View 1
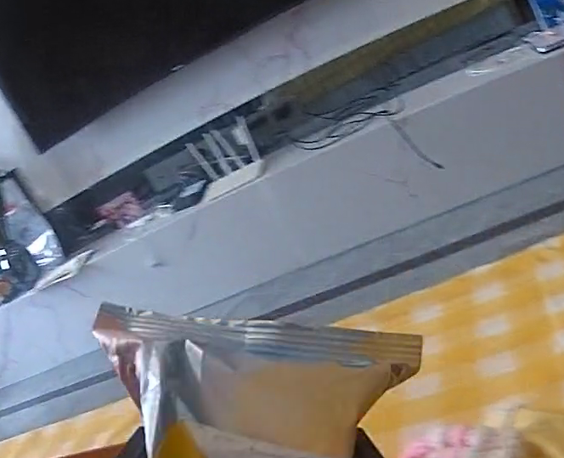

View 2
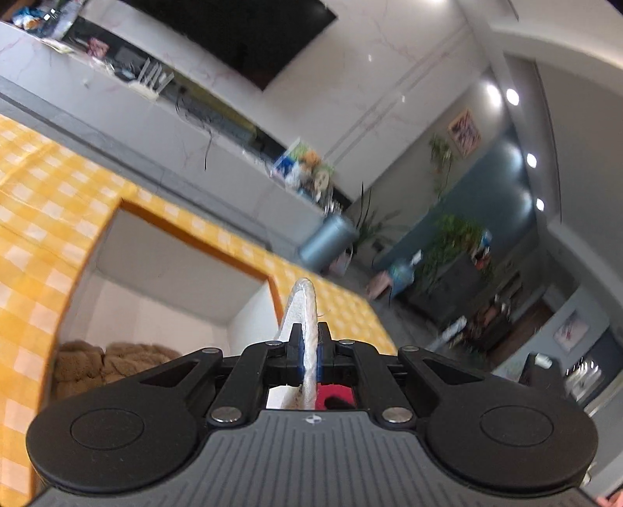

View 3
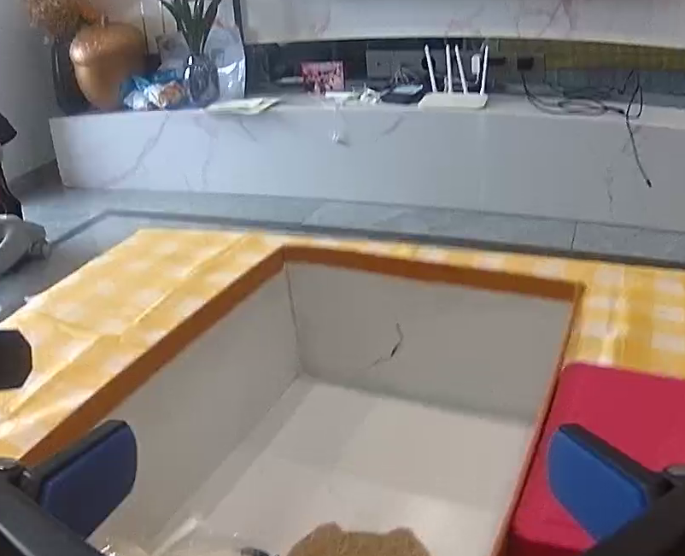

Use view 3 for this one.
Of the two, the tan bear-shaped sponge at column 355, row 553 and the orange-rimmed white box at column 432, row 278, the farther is the orange-rimmed white box.
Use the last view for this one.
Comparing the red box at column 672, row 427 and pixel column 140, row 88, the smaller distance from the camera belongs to the red box at column 672, row 427.
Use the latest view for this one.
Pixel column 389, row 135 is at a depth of 5.8 ft.
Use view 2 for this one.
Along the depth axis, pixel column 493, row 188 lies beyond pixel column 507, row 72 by 3.5 ft.
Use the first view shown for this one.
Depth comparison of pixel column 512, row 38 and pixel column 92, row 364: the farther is pixel column 92, row 364.
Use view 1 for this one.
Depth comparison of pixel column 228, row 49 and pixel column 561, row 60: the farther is pixel column 228, row 49.
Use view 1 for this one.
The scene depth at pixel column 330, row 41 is 5.8 ft.
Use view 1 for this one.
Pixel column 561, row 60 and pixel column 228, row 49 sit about 3.1 ft from each other.
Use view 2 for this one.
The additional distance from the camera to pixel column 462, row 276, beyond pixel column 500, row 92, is 3.6 ft.
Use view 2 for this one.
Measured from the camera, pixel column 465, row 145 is 7.3 ft away.
